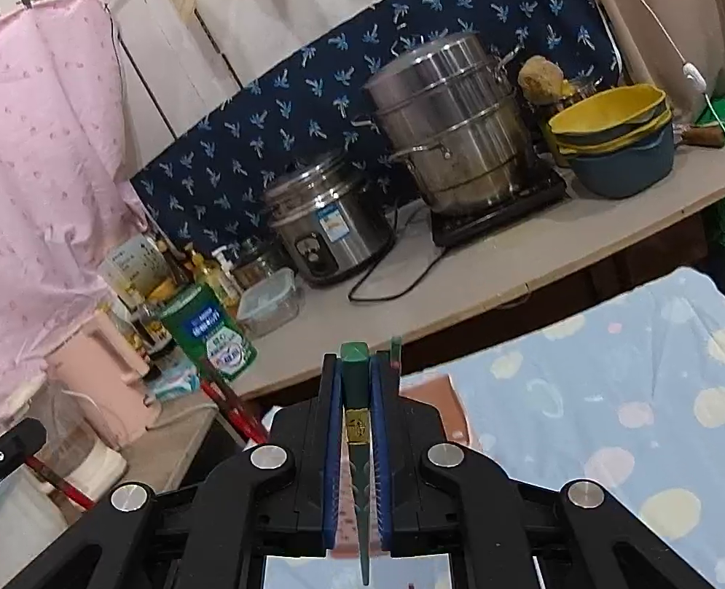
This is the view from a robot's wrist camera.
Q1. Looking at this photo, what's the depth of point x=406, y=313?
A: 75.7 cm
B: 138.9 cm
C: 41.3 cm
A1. A: 75.7 cm

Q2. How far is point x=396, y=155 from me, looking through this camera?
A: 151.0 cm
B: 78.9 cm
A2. B: 78.9 cm

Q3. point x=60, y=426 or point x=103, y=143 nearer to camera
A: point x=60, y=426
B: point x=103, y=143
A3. A: point x=60, y=426

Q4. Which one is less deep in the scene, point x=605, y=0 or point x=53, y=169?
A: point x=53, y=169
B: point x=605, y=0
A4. B: point x=605, y=0

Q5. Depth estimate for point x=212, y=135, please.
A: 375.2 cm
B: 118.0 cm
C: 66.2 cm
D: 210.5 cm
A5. B: 118.0 cm

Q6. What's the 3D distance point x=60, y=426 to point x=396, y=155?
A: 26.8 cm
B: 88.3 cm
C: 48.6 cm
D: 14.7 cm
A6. B: 88.3 cm

